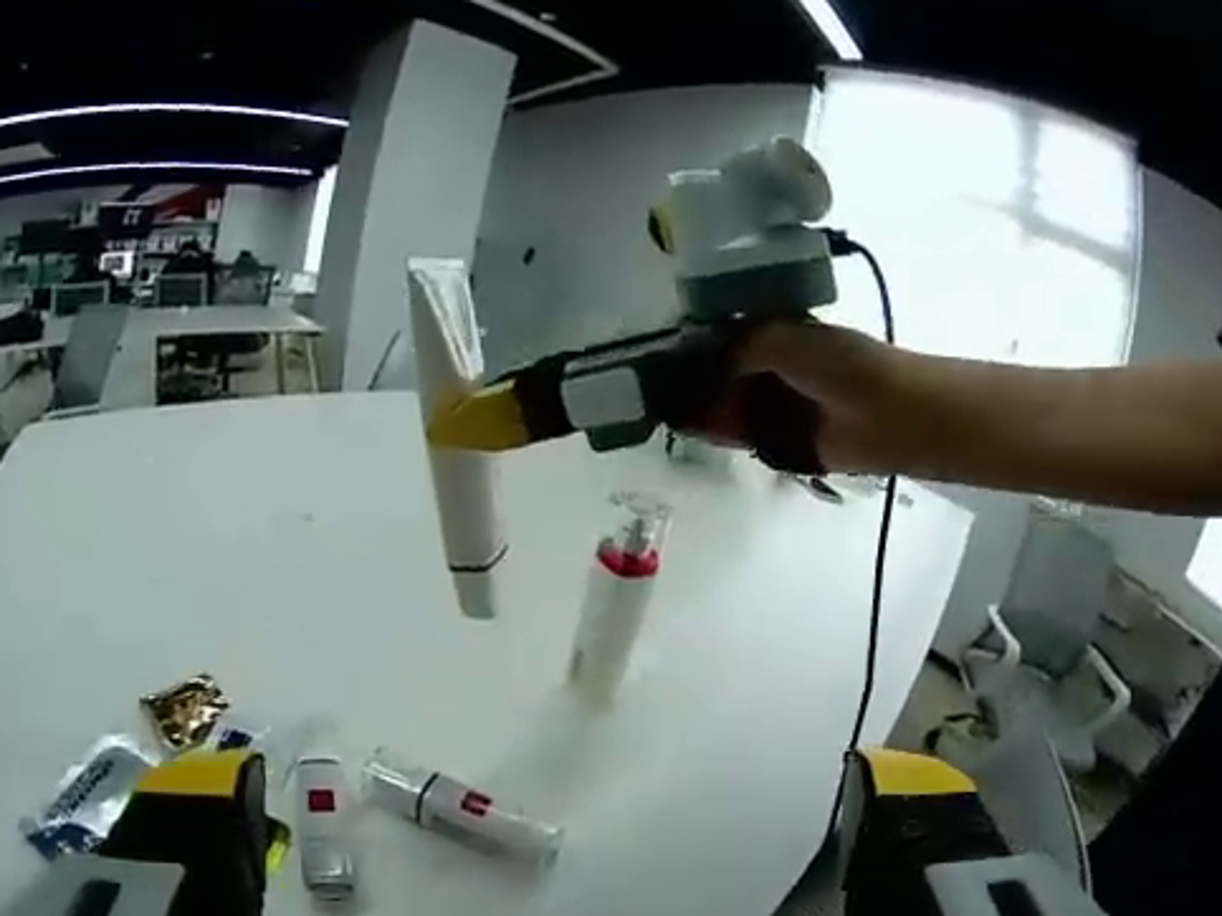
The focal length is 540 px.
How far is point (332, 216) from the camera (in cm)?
263.3
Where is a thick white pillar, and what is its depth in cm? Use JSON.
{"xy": [433, 87], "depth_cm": 219.1}
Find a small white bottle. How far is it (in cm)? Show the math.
Pixel: (626, 563)
Endpoints: (588, 589), (646, 604)
Span in the image = sqrt((646 - 588)^2 + (604 - 589)^2) = 60 px
Physical span: about 4.4 cm
Distance from the camera = focal length * physical span / span in the image = 540 * 4.4 / 60 = 39.6 cm
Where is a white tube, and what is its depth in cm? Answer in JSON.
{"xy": [438, 284], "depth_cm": 22.3}
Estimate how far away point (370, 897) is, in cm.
22.4
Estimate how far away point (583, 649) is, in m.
0.40
